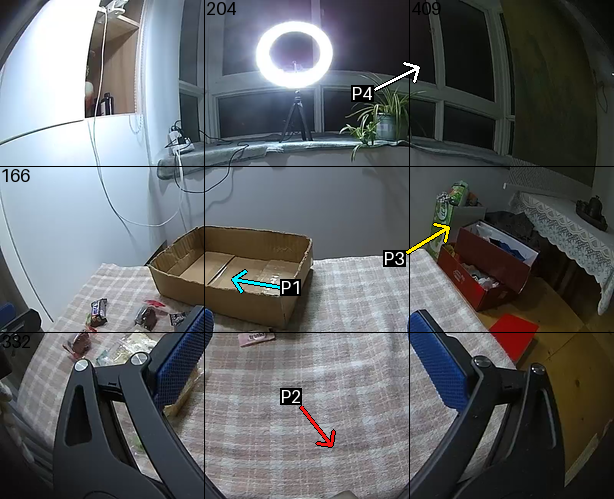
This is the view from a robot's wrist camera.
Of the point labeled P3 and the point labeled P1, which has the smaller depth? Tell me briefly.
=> Closer: the point labeled P1
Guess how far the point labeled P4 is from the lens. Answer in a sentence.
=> It's roughly 120.4 cm from the lens.
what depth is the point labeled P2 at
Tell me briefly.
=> Maybe 16.4 cm.
